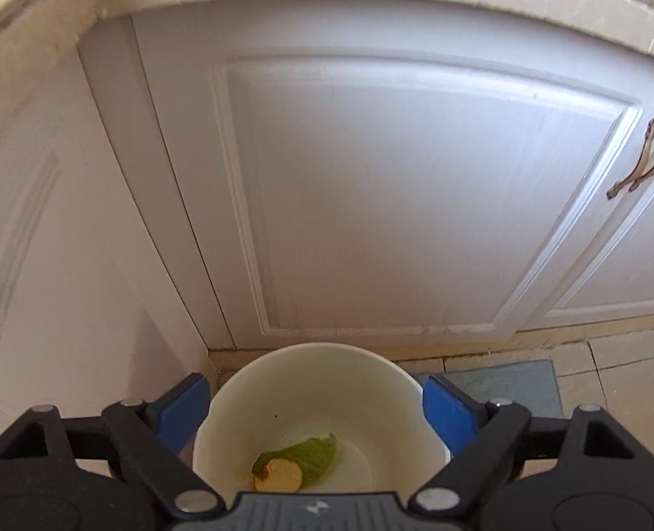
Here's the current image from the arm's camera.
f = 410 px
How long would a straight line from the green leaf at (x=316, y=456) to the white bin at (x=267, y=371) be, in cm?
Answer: roughly 20.3 centimeters
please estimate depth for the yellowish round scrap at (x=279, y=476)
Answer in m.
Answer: roughly 0.512 meters
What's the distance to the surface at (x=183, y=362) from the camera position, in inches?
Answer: roughly 23.8 inches
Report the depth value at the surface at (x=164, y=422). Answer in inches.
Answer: roughly 3.9 inches
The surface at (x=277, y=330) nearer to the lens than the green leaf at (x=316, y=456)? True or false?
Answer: false
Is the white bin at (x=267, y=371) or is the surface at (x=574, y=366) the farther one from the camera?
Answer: the surface at (x=574, y=366)
